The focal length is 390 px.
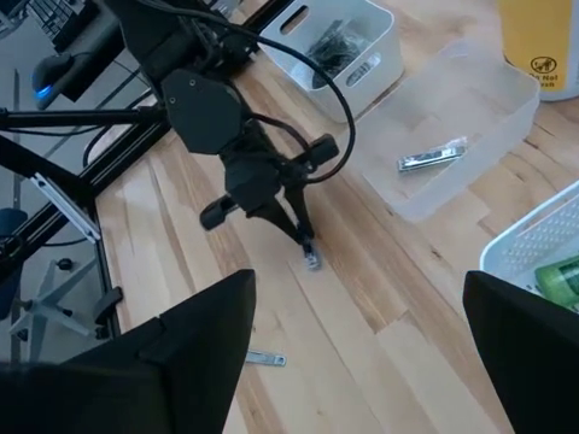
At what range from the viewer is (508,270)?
0.34 metres

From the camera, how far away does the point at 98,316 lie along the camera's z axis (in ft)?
2.06

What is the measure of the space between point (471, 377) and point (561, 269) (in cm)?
12.4

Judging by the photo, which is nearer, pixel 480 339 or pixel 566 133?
pixel 480 339

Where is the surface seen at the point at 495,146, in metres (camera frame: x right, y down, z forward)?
(0.212, -0.073, 0.384)

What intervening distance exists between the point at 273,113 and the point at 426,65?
24.9 centimetres

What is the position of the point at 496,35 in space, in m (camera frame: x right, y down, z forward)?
(0.264, -0.232, 0.474)

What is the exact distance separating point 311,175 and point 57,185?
504mm

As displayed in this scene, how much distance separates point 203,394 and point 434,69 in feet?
1.69

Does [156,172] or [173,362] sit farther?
[156,172]

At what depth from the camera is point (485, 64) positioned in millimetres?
422

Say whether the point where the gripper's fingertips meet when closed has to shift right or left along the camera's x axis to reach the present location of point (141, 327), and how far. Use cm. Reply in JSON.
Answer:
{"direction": "left", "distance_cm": 4.7}

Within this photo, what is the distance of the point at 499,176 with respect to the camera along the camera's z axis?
1.310 ft

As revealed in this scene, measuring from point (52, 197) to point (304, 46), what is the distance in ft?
1.69

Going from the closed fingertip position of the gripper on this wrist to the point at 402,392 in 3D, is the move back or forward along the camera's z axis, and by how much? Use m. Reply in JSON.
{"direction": "forward", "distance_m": 0.255}

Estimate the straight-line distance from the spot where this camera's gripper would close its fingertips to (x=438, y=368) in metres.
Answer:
0.30

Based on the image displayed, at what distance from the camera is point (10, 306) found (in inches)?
62.16

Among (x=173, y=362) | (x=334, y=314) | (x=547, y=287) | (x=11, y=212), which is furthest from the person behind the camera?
(x=11, y=212)

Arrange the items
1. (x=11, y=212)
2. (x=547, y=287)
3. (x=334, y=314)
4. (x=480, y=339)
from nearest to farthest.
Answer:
1. (x=480, y=339)
2. (x=547, y=287)
3. (x=334, y=314)
4. (x=11, y=212)

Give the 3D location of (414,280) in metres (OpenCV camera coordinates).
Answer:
(0.133, 0.067, 0.402)

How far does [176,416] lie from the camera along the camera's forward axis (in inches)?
2.58

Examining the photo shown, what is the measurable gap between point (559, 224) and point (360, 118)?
0.939ft

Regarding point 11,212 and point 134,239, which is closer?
point 134,239

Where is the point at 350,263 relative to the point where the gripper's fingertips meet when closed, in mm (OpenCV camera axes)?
(52, 35, 342)

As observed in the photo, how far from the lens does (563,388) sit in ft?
0.21

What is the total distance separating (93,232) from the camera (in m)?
0.73

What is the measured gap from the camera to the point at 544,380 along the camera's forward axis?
6.9cm
